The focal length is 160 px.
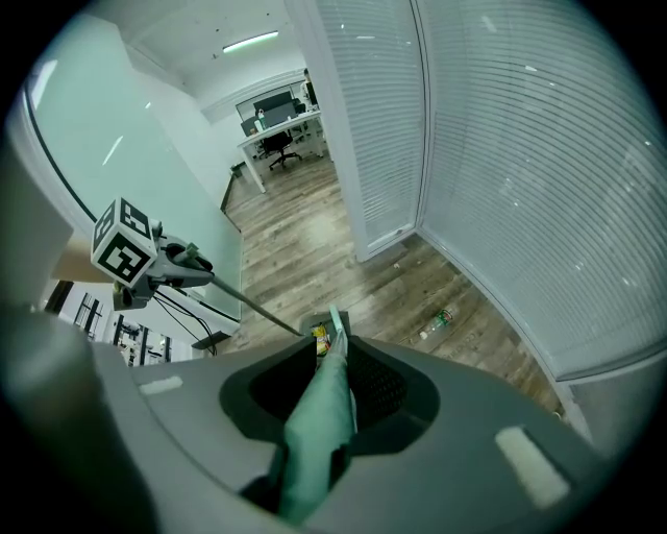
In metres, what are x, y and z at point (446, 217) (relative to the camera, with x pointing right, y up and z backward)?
(0.628, 0.240, -0.731)

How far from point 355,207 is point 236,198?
2.609 metres

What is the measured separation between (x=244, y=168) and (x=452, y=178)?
5.145m

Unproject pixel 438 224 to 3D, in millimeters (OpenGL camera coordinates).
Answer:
(633, 218, -816)

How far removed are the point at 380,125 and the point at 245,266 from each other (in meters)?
1.312

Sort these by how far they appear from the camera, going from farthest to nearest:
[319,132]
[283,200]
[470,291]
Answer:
1. [319,132]
2. [283,200]
3. [470,291]

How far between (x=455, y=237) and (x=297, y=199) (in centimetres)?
154.2

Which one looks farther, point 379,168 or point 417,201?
point 417,201

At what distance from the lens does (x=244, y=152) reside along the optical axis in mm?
1691

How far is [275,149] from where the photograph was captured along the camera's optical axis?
2568 mm

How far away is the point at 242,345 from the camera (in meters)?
0.830

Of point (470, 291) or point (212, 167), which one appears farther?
point (212, 167)

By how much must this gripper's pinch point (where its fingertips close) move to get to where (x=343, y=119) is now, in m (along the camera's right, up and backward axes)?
(0.046, 0.498, -0.289)

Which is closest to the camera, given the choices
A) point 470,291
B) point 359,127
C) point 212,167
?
point 359,127

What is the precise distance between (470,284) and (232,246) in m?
1.730

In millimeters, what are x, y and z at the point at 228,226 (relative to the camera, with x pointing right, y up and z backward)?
(-946, 323, -1301)

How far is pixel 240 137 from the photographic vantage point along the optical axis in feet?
11.014

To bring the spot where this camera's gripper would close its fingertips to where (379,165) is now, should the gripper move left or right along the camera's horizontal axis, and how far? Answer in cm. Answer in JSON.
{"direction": "right", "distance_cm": 21.7}

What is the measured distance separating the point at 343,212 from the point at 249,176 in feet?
9.922

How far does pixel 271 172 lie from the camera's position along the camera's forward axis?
271.6 centimetres

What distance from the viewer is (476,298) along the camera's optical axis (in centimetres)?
64.5

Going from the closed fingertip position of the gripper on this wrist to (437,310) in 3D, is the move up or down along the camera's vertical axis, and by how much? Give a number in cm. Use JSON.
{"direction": "down", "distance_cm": 18.9}

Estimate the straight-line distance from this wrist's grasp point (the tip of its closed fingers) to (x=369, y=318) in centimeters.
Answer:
71.9

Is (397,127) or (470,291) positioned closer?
(397,127)

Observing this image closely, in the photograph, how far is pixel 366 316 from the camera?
0.767 meters

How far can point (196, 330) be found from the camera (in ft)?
2.630

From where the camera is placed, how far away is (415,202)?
84.4 centimetres
